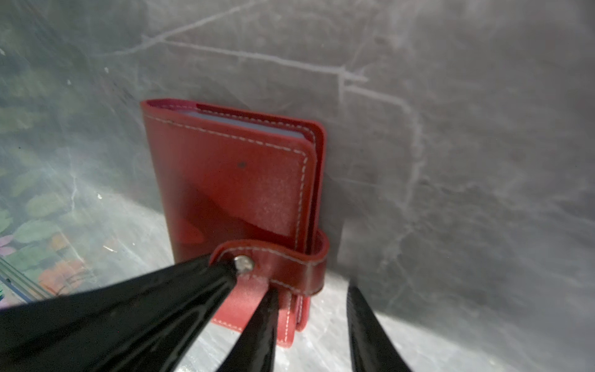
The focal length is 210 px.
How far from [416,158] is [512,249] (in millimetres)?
41

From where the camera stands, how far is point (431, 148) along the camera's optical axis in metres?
0.065

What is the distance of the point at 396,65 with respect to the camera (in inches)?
2.41

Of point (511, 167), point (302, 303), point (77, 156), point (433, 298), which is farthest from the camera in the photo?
point (77, 156)

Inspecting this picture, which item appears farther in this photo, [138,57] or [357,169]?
[138,57]

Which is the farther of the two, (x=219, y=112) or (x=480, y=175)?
(x=219, y=112)

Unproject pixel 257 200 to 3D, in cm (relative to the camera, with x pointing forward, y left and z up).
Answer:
(7.4, 1.9, -0.7)

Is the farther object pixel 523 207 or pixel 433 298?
pixel 433 298

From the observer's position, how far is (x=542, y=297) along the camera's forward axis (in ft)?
0.223

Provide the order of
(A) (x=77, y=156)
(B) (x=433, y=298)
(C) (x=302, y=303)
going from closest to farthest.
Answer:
(B) (x=433, y=298)
(C) (x=302, y=303)
(A) (x=77, y=156)

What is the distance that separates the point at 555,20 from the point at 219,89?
10.1 cm

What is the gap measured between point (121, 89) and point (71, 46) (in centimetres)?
3.7

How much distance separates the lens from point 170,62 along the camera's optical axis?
90 mm

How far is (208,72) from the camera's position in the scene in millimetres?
85

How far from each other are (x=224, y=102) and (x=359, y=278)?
91 mm

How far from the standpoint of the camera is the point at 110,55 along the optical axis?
0.102 m

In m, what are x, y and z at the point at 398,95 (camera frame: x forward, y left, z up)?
(0.064, -0.026, 0.024)

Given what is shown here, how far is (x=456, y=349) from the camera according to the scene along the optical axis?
8.6 cm

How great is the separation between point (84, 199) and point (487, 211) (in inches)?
10.00

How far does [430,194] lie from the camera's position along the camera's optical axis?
70 millimetres

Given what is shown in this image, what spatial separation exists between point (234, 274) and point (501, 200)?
0.094 m

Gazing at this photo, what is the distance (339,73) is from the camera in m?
0.067

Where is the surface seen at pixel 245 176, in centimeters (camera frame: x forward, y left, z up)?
(7.3, 2.3, 0.1)
